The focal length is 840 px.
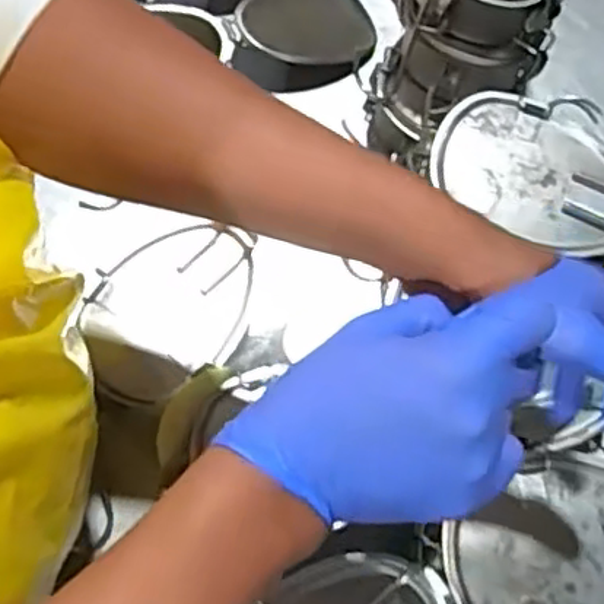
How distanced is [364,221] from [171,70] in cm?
11.6

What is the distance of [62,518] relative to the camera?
0.417 metres

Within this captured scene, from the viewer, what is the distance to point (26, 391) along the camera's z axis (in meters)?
0.364

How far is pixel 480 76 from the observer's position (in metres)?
0.683

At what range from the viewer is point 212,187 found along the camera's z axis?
39.0cm

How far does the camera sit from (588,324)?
0.416m

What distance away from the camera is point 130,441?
65.8cm

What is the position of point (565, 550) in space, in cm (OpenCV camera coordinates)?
(16.6, 15.3, 56.6)

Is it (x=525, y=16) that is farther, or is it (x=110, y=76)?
(x=525, y=16)

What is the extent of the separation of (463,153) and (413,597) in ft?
1.031

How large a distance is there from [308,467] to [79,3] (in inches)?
9.00

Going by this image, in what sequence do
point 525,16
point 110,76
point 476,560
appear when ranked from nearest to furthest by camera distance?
point 110,76
point 476,560
point 525,16

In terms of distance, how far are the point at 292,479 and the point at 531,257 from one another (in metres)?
0.163

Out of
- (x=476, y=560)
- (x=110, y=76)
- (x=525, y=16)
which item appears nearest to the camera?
(x=110, y=76)

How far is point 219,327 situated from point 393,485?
32.7cm

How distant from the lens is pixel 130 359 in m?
0.645

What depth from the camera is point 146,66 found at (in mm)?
377

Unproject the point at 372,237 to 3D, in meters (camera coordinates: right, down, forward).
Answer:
(0.034, -0.033, 0.410)

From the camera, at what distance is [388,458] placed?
36.3 cm

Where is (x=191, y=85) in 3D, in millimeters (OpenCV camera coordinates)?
(-52, -102, 385)

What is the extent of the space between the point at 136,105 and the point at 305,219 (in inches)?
3.86
